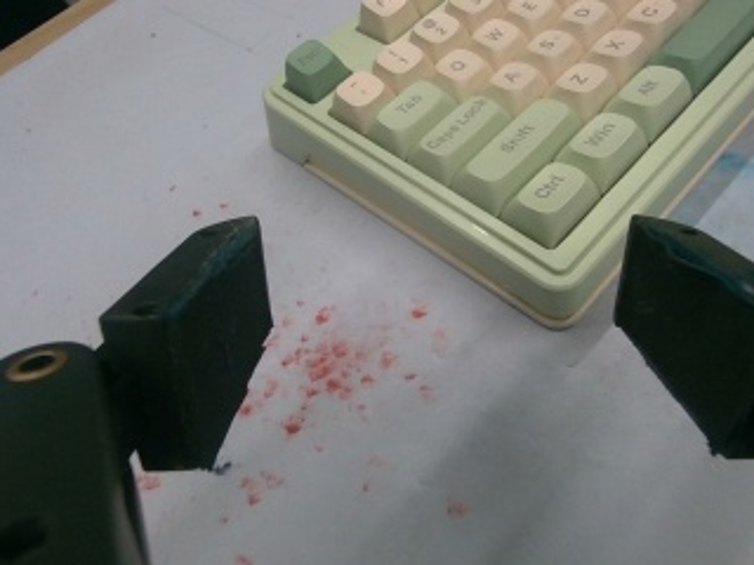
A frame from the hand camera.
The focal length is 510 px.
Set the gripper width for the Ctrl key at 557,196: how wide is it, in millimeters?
22 mm
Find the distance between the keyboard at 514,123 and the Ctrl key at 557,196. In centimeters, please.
3.2 cm
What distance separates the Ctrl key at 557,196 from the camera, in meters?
0.136 m
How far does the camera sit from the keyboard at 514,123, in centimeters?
15.3 cm
